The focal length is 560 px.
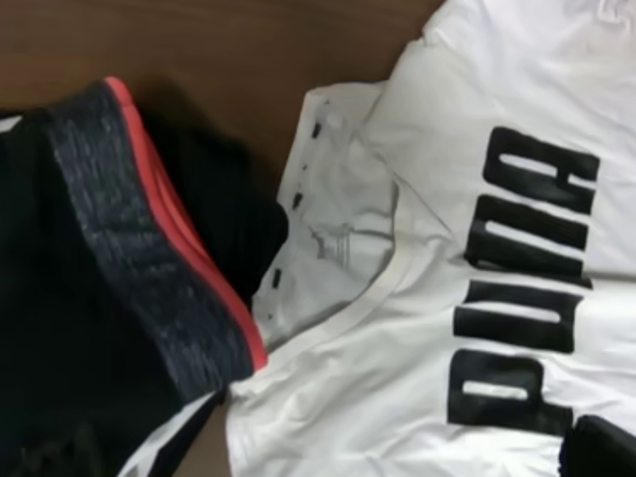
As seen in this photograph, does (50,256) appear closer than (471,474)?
Yes

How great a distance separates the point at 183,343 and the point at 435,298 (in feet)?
0.608

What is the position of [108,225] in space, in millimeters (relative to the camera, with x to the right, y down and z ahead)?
(-100, -6, 268)

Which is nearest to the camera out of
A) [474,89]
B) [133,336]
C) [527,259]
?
[133,336]

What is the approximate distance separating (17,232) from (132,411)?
0.099 m

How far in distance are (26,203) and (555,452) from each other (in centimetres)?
34.1

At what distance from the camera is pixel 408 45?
0.433 metres

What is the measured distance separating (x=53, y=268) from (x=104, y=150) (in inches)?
2.40

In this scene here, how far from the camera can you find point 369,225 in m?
0.391

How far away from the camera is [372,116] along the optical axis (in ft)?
1.360

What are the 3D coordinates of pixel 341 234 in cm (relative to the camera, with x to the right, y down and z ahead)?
(1.7, -0.3, 38.8)

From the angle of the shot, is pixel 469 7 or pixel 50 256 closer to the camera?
pixel 50 256

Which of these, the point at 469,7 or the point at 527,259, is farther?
the point at 469,7

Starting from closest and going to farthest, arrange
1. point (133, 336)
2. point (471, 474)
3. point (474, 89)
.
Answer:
point (133, 336), point (471, 474), point (474, 89)

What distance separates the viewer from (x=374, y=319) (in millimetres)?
372

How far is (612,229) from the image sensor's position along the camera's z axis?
39.5 centimetres

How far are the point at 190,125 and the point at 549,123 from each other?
0.270 meters

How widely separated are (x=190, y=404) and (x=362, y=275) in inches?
5.83

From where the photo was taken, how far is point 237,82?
1.379ft

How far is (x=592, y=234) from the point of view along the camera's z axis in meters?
0.394

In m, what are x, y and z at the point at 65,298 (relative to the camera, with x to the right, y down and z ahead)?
(-0.118, 0.028, 0.260)

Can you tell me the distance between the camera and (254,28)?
0.435m

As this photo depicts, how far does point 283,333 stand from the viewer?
0.368 m
